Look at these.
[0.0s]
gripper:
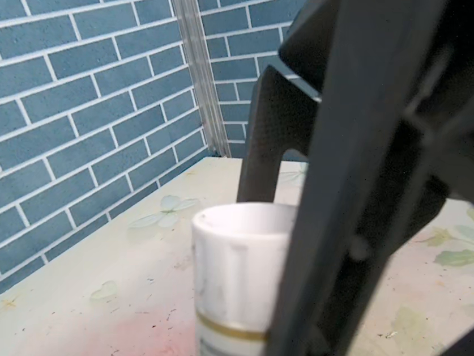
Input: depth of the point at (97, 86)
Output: 648 millimeters
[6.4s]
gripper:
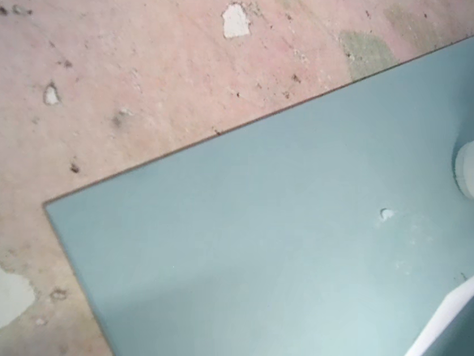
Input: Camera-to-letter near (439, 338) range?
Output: 128 millimeters
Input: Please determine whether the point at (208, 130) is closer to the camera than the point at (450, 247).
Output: yes
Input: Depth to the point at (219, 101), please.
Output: 116 millimeters
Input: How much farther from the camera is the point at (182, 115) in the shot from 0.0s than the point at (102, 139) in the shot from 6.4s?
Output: 699 millimeters
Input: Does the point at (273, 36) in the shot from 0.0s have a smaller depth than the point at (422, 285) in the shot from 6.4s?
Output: no
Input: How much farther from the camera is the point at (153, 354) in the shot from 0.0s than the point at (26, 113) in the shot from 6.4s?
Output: 271 millimeters
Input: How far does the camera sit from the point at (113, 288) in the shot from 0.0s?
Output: 475 millimeters
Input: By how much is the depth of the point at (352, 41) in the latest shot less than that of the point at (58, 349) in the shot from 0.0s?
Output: 252 millimeters
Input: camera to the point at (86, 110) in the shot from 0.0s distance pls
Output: 634 millimeters
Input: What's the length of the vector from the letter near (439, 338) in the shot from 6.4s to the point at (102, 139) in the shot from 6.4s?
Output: 126 millimeters
